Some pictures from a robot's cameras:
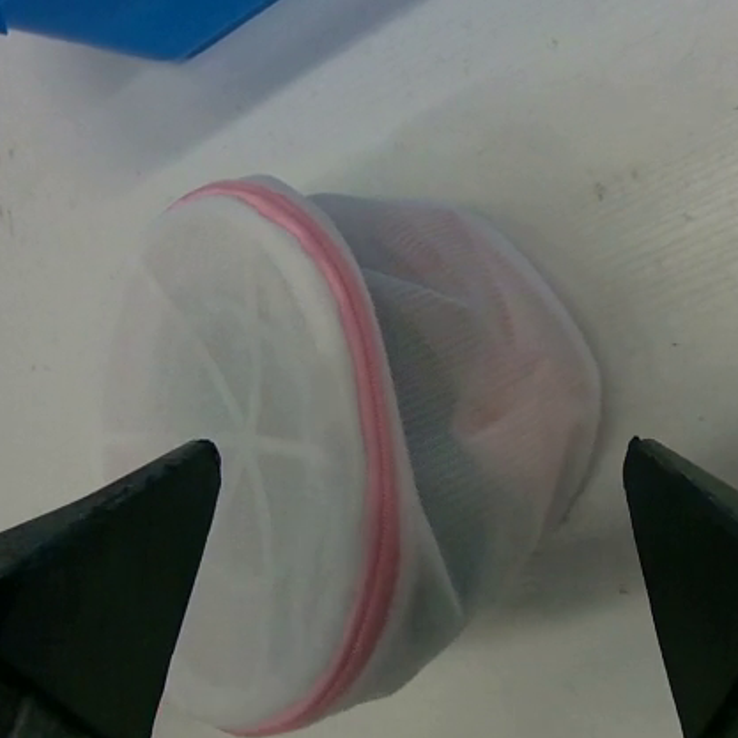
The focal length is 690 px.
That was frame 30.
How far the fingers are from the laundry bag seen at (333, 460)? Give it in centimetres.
3.1 centimeters

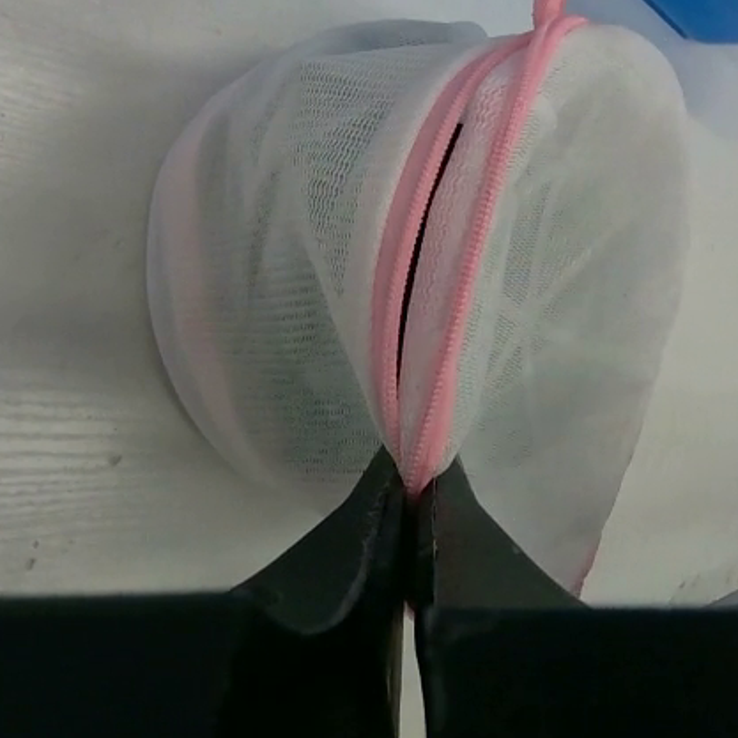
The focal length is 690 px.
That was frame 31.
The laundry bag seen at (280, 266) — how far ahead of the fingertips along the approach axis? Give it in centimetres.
3.8 centimeters

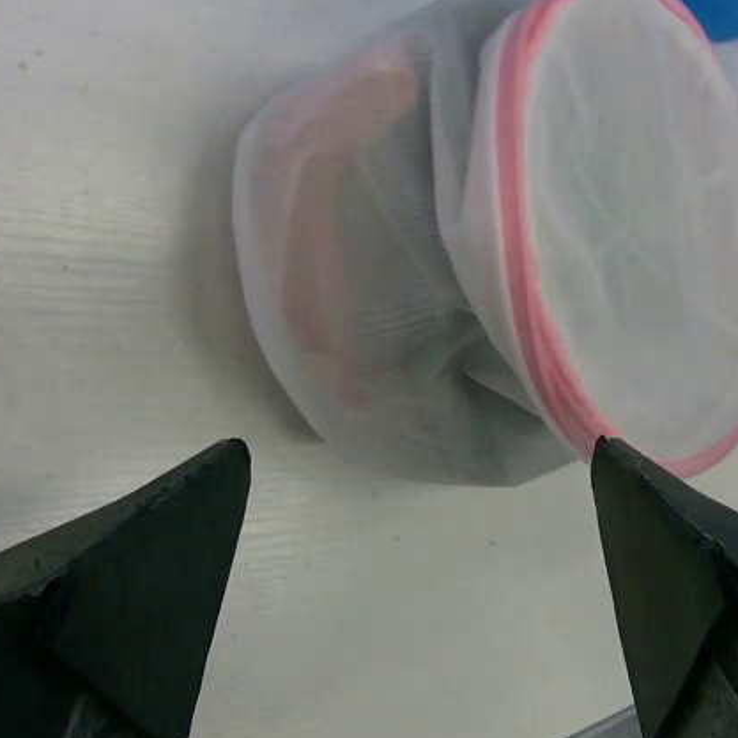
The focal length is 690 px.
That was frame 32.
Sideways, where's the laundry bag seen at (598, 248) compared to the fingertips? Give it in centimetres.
Right 4.7 centimeters

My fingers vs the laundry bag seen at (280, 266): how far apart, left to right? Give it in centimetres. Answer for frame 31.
Left 3.5 centimeters

